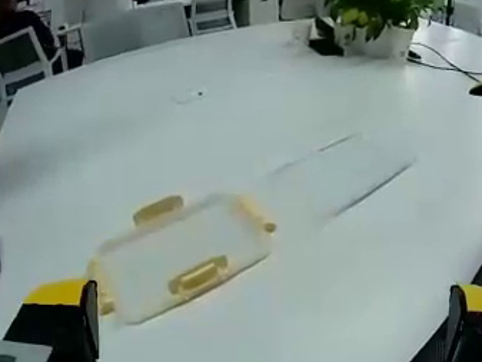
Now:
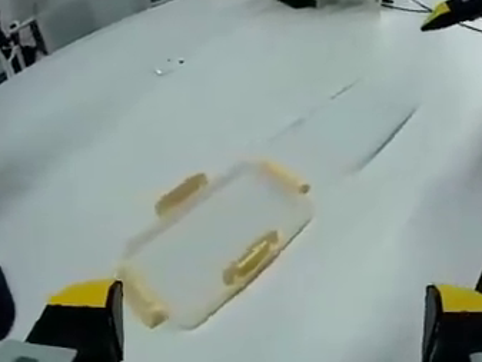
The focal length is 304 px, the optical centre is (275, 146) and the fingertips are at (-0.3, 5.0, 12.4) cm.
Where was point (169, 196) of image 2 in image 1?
[146, 210]
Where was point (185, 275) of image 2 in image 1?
[142, 279]
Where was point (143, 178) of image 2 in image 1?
[135, 190]
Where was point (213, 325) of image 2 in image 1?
[152, 326]
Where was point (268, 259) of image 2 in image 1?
[217, 281]
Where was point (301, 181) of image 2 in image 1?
[266, 220]
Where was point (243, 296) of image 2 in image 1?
[185, 308]
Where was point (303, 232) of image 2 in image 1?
[259, 264]
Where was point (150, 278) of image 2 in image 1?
[112, 276]
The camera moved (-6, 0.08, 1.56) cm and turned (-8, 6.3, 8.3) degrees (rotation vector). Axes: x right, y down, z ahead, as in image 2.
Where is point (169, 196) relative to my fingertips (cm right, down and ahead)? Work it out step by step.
Match in image 1: (146, 210)
Lens distortion: too large to triangulate
Depth ~ 27.0 cm
Right of the camera ~ -10.0 cm
Down from the camera ~ 4.8 cm
From the fingertips = (right, down, depth) - fingertips = (-10.0, 4.8, 27.0) - (-0.3, 5.0, 12.4) = (-9.7, -0.2, 14.6) cm
Between the fingers? no
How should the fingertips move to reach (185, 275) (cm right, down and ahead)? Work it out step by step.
Match in image 1: (142, 279)
Lens distortion: too large to triangulate
Depth ~ 24.2 cm
Right of the camera ~ -8.0 cm
Down from the camera ~ 11.4 cm
From the fingertips = (right, down, depth) - fingertips = (-8.0, 11.4, 24.2) - (-0.3, 5.0, 12.4) = (-7.7, 6.4, 11.8) cm
Between the fingers? no
